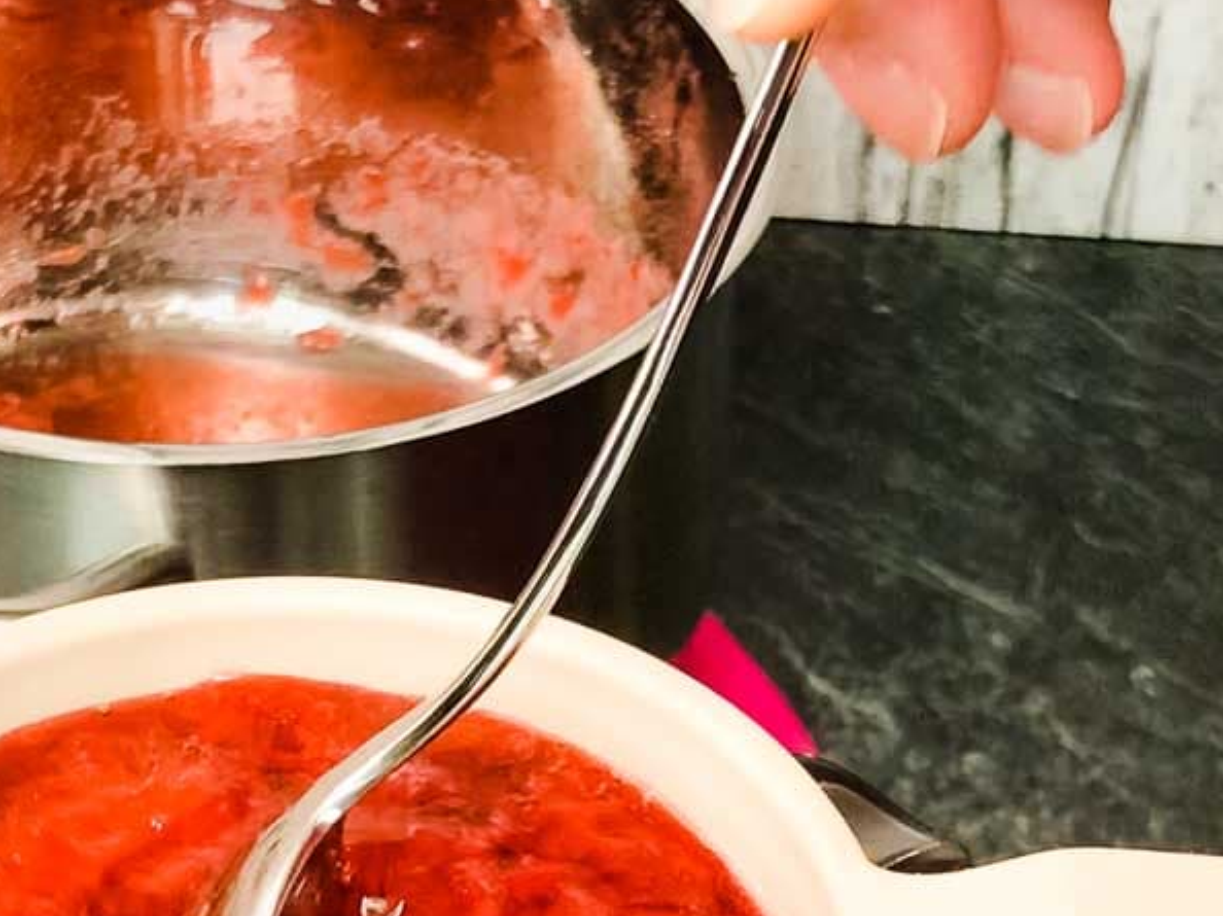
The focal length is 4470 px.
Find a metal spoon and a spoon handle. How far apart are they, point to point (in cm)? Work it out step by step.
Metal spoon: pixel (274, 857), depth: about 45.8 cm
Spoon handle: pixel (610, 449), depth: about 47.2 cm
Offset across the image: about 5.6 cm
Depth offset = 47.2 - 45.8 = 1.4 cm
Straight-line distance = sqrt(offset across the image^2 + depth offset^2) = sqrt(5.6^2 + 1.4^2) = 5.8 cm
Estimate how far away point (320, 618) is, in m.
0.488
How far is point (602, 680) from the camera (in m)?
0.481
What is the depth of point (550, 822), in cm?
48.4
